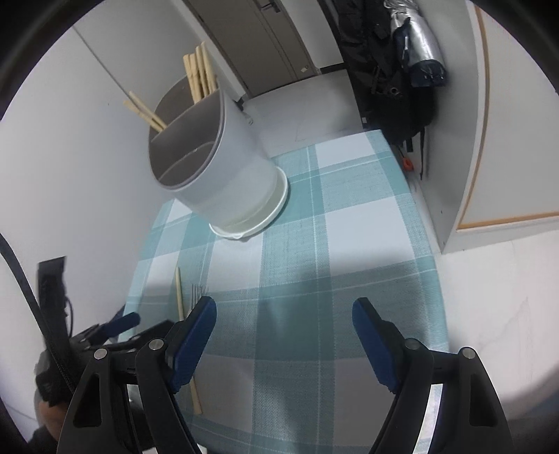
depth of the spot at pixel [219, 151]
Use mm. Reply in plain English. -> 164 mm, roughly.
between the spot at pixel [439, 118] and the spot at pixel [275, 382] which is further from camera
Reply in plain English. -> That would be the spot at pixel [439, 118].
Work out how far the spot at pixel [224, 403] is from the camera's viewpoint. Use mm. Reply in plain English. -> Roughly 158 mm from the viewpoint.
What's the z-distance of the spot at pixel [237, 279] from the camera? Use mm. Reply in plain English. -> It's 229 mm away.
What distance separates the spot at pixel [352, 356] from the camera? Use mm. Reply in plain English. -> Estimated at 143 mm.
